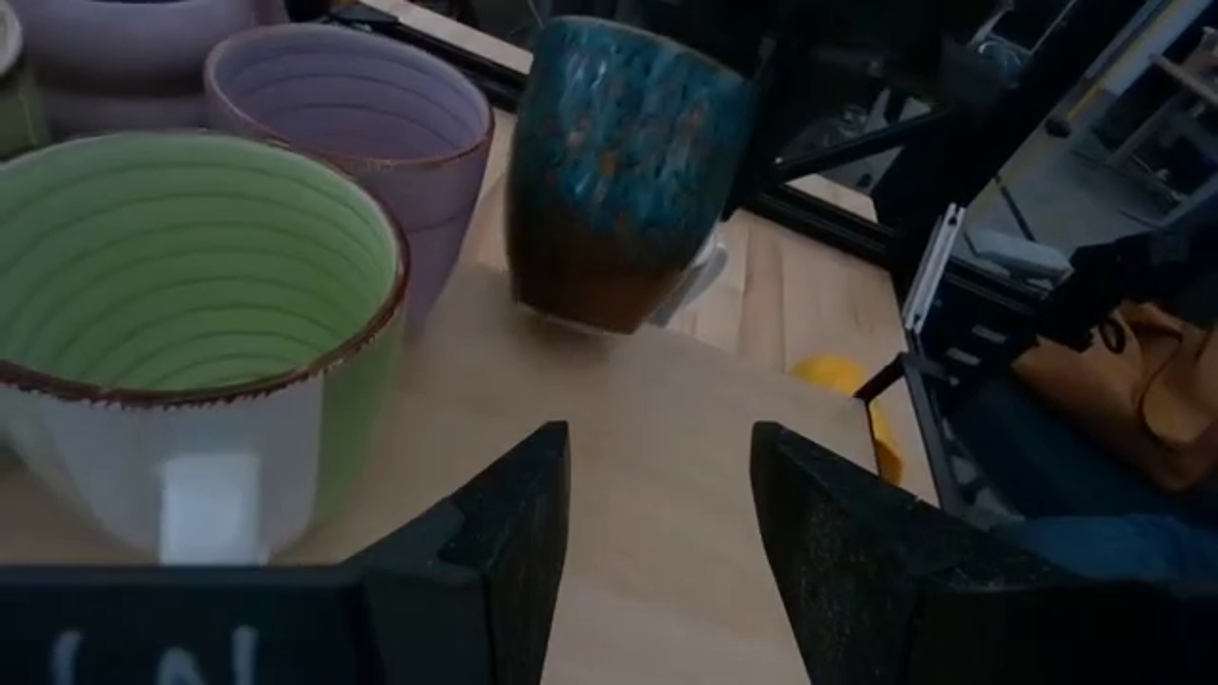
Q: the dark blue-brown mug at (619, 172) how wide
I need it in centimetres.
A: 8.6cm
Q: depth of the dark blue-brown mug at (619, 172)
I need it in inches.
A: 8.8in
